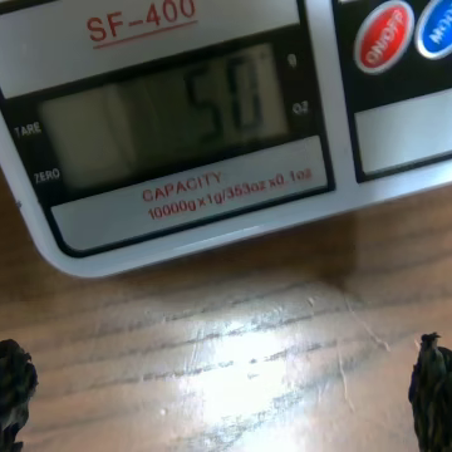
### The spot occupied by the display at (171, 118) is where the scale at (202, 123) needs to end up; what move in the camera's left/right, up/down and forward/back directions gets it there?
7 millimeters to the left, then 1 millimeter up, then 1 millimeter back

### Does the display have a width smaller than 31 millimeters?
yes

